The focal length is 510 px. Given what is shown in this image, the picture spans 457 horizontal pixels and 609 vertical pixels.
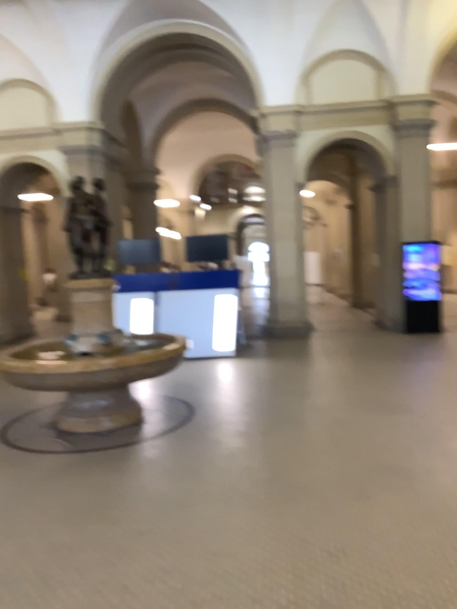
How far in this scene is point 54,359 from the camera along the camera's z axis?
4539 millimetres

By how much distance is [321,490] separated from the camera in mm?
3520

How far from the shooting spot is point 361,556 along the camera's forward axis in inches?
107

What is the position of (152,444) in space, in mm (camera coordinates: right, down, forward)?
(-660, 1291, 4508)

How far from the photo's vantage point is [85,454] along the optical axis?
4.38 m

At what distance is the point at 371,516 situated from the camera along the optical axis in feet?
10.3

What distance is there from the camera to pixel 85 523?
10.5 feet

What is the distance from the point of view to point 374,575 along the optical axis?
2541 mm

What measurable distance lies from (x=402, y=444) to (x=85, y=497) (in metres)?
2.55

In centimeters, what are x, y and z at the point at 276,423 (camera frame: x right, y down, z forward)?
(47, 122, 497)

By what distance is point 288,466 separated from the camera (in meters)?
3.96

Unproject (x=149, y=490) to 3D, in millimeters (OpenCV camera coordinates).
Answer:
(-547, 1357, 3623)

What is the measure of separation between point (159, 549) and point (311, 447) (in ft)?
6.01

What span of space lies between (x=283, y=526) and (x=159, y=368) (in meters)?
2.16

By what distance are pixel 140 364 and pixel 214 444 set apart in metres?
0.99

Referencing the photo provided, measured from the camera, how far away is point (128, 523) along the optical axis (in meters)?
3.17
